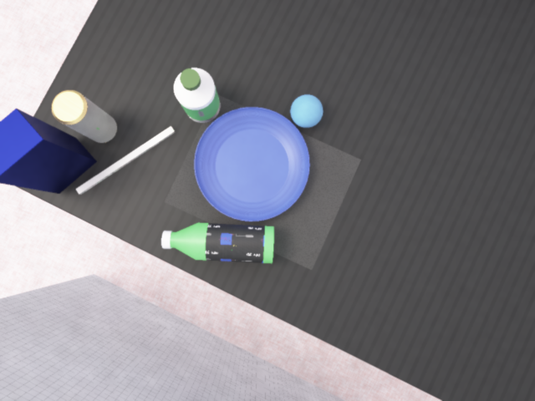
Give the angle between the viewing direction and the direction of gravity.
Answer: 4 deg.
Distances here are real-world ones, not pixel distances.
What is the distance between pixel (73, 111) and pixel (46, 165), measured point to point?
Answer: 9.3 cm.
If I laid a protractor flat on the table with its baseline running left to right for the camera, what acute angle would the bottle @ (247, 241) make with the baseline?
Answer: 3 deg.
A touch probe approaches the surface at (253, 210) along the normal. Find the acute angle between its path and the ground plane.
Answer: 64 deg.
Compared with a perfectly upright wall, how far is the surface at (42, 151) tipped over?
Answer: 0 deg.
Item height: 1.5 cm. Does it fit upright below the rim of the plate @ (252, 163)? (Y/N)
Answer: Y.
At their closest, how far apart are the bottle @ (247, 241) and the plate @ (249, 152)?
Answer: 0.7 cm.
